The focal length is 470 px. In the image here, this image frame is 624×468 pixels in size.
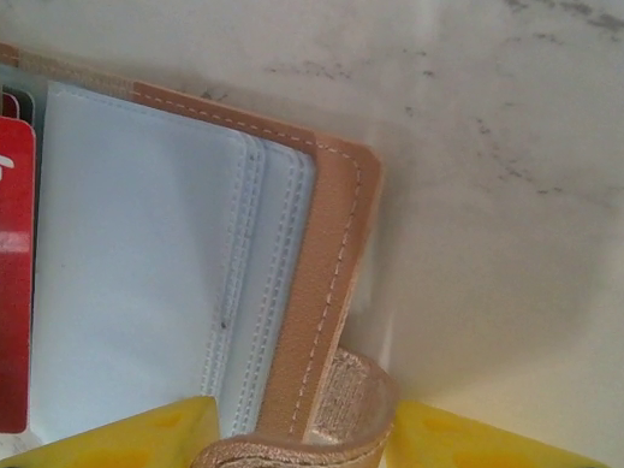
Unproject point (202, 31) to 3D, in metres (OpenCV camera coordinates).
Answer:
(-0.023, -0.043, 0.099)

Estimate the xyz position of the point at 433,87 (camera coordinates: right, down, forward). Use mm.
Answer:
(21, -25, 83)

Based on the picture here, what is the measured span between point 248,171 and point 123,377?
0.191 feet

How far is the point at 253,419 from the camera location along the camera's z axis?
96 millimetres

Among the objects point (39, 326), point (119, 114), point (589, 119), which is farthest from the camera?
point (39, 326)

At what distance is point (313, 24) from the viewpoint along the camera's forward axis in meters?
0.090

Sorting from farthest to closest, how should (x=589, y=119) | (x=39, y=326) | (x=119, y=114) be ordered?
1. (x=39, y=326)
2. (x=119, y=114)
3. (x=589, y=119)

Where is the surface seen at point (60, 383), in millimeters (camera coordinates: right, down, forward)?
(-63, 37, 116)

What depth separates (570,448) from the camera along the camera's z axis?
84mm

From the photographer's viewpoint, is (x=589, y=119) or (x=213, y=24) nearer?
(x=589, y=119)

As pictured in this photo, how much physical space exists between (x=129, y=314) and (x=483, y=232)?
75mm

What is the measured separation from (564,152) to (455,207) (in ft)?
0.063

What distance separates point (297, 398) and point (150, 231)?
45mm

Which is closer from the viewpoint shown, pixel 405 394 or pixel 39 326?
pixel 405 394

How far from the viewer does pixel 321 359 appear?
0.296 ft

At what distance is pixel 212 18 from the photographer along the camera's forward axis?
0.321 ft

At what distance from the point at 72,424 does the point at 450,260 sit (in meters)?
0.101

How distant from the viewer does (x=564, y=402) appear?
0.271 ft

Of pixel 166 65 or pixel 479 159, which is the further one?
pixel 166 65

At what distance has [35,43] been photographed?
0.391 ft

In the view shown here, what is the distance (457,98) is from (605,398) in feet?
0.186

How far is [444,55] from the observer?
0.267ft

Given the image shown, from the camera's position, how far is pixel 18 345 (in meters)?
0.116
